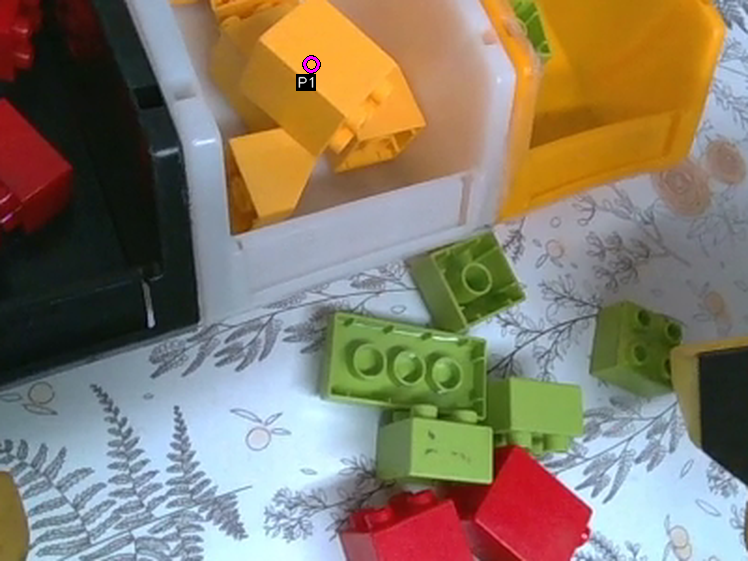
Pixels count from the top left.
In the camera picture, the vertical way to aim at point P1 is up.
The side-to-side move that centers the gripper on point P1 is 0.9 in to the left.
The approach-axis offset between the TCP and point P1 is 6.7 in.
